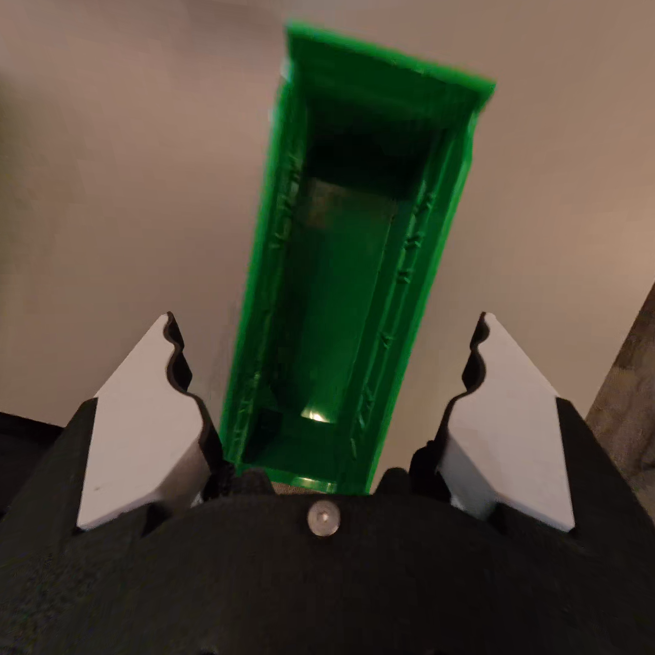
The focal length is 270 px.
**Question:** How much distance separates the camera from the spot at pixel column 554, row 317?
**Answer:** 292 millimeters

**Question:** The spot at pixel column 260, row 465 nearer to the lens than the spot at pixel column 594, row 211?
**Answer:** yep

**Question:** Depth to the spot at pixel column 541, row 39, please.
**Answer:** 243 millimeters

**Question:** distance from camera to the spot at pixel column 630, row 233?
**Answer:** 275 millimeters

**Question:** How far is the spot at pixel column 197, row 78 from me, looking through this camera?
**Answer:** 249 millimeters

